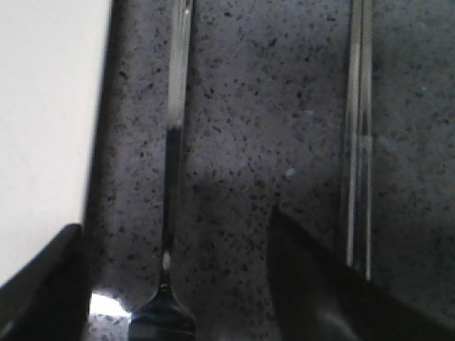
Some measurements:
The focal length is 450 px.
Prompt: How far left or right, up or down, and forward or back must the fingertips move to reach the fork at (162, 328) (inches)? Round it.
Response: 0 inches left; 2 inches down; 1 inch forward

